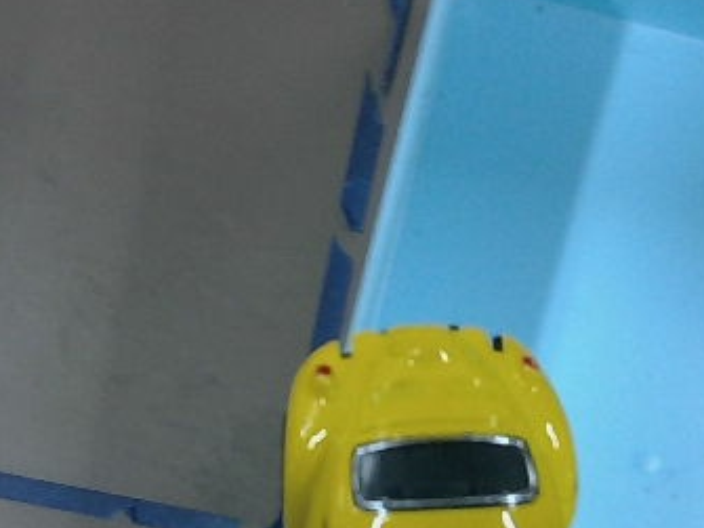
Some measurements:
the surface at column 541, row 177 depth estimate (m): 0.347
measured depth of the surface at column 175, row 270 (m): 0.355
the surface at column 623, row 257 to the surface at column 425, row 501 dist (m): 0.237
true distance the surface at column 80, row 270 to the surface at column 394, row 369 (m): 0.233
